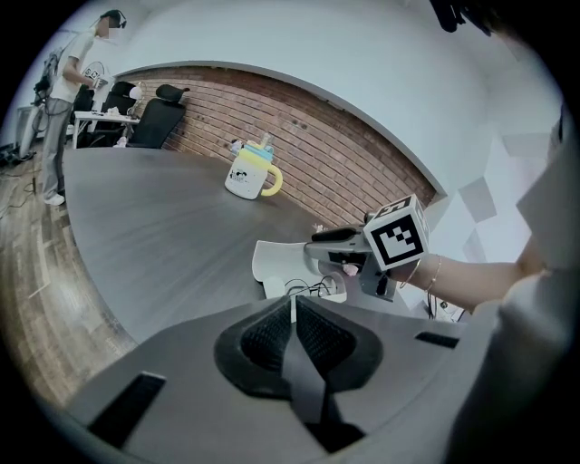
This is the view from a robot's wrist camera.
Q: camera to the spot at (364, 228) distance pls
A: Around 15.5 centimetres
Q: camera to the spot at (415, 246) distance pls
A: Around 12.6 centimetres
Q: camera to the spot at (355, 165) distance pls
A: Around 78.7 centimetres
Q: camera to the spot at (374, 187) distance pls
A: Around 81.1 centimetres
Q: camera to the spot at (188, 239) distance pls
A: Around 17.1 centimetres
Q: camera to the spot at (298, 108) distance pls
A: Around 71.6 centimetres
